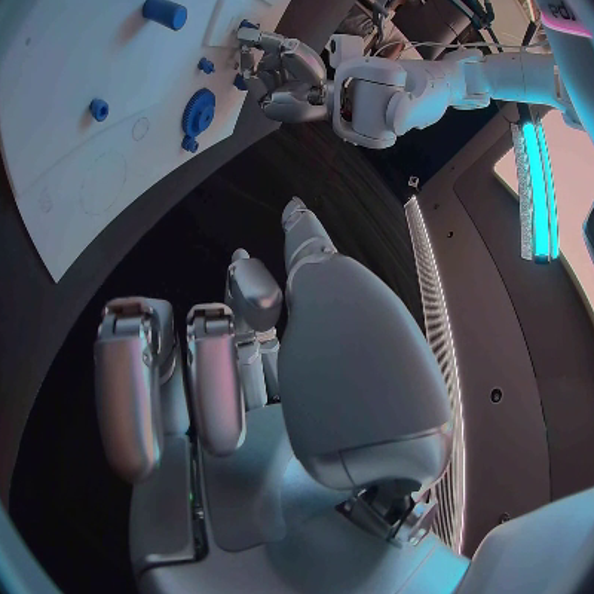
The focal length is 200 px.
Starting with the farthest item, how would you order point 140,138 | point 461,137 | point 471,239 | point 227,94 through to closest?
point 461,137
point 471,239
point 227,94
point 140,138

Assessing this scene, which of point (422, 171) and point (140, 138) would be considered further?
point (422, 171)

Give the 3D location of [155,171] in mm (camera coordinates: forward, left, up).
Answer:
(221, 204, 141)

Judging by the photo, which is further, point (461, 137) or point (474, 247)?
point (461, 137)

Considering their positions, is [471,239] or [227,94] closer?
[227,94]

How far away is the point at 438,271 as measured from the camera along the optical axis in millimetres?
1630

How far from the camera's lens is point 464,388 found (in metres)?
1.017

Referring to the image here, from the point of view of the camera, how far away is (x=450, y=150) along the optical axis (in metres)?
1.912

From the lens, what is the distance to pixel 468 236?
1.428 meters

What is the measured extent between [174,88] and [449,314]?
1.877 m

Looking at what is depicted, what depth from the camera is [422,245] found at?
1.971 meters

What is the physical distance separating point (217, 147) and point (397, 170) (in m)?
2.795

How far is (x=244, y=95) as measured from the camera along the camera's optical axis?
0.305 meters

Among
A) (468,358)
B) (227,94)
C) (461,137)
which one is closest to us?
(227,94)

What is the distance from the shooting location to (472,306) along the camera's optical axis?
119.0 centimetres

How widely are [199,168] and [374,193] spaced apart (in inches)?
76.02

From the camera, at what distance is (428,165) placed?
7.103 feet

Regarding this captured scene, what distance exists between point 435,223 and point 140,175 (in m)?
2.518

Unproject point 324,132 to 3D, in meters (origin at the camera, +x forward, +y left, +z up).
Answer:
(1.713, -0.273, 1.304)

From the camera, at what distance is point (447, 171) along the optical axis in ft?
6.436

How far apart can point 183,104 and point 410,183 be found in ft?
10.002

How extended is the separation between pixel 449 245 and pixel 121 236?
89.61 inches

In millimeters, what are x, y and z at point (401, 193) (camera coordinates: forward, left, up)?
(2534, -1537, 1200)
